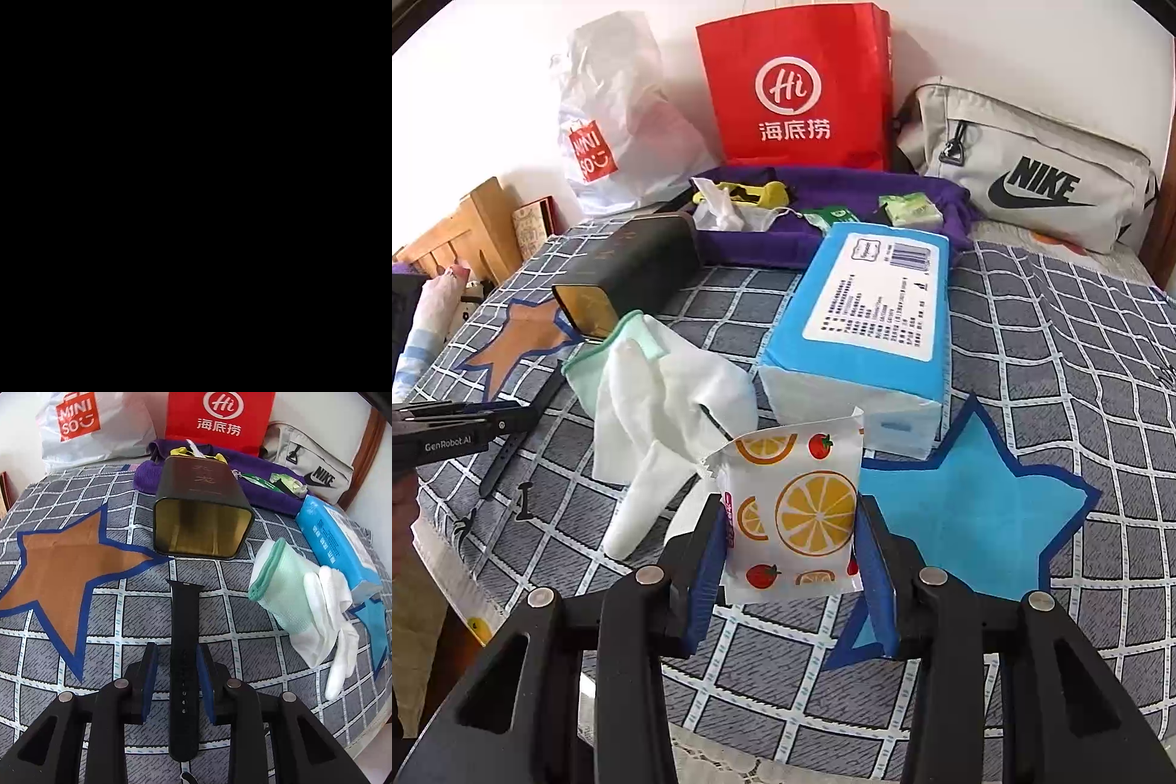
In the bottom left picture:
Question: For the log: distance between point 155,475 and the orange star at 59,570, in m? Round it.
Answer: 0.16 metres

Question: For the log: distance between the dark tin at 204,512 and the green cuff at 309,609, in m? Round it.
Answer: 0.11 metres

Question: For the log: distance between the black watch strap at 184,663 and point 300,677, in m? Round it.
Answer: 0.10 metres

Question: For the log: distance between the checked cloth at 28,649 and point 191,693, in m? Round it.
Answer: 0.13 metres

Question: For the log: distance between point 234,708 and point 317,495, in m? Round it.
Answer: 0.59 metres

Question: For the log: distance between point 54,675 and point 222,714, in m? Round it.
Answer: 0.11 metres

